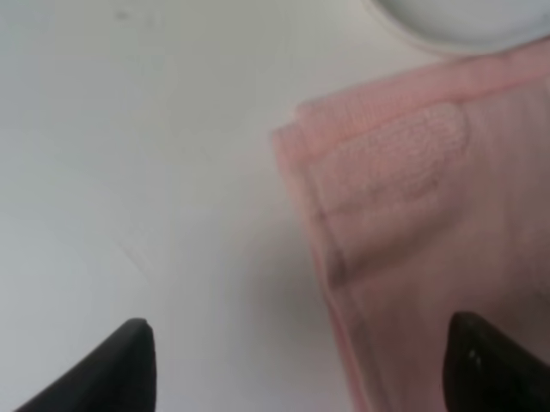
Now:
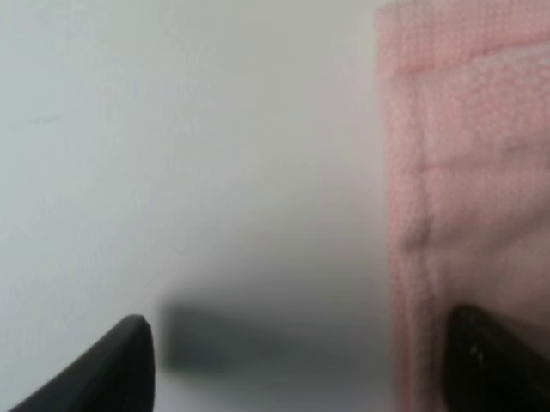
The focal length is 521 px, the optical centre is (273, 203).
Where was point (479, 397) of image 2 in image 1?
on the gripper
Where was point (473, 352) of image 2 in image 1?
on the gripper
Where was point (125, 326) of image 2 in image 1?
on the gripper
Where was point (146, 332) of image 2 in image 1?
on the gripper
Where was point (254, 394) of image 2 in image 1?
out of view
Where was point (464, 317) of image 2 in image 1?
on the gripper
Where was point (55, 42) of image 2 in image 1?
out of view
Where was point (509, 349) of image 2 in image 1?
on the gripper
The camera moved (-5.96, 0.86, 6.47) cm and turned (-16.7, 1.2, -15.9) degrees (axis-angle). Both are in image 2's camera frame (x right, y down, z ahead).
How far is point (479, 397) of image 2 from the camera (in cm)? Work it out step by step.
Same point in image 1: it moves with the camera, so can't triangulate
Depth by eye ≈ 9.4 cm
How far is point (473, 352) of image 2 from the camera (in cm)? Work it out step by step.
Same point in image 1: it moves with the camera, so can't triangulate
Depth by eye ≈ 9.6 cm
